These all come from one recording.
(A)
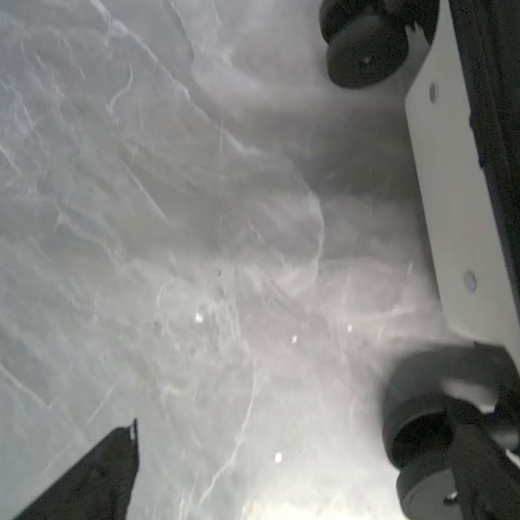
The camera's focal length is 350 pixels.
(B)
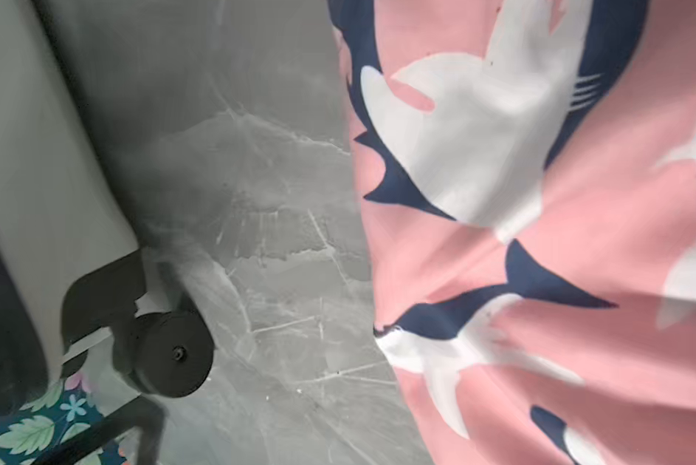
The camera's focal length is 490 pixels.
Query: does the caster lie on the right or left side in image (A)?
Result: right
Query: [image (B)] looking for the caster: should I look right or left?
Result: left
